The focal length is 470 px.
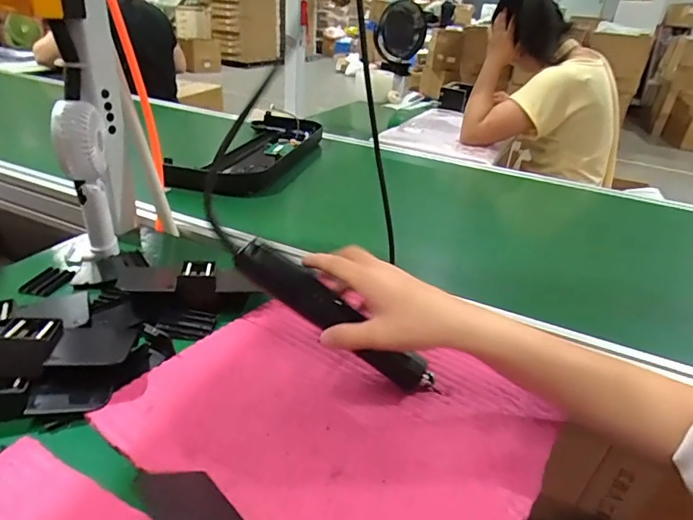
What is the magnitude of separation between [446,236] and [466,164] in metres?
0.206

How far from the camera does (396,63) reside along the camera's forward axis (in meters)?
1.700

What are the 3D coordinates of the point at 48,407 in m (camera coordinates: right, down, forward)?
(-0.237, 0.118, 0.372)

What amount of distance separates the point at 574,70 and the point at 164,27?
157.0 cm

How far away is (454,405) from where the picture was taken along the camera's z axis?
419 millimetres

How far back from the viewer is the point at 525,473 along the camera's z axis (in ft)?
1.196

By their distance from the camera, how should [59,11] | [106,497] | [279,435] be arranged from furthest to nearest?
[59,11] > [279,435] > [106,497]

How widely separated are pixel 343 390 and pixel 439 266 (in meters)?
0.900

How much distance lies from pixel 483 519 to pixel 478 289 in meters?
0.981

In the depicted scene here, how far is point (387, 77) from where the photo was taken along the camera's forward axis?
1638mm

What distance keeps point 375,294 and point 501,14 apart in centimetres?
102.3

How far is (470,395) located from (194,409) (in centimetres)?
24.5

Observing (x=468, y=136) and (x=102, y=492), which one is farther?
(x=468, y=136)

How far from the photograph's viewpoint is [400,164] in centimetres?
111.8

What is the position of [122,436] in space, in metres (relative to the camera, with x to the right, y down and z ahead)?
(-0.174, 0.137, 0.362)

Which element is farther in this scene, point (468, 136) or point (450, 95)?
point (450, 95)

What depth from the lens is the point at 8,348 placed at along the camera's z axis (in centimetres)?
36.5

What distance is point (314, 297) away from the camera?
1.368ft

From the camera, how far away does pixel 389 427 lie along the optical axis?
1.276 ft

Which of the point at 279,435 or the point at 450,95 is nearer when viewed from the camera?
the point at 279,435

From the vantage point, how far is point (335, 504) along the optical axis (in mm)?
327

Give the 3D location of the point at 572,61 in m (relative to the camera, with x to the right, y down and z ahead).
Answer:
(0.541, -0.474, 1.115)

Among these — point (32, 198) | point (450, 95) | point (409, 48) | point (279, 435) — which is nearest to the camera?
point (279, 435)
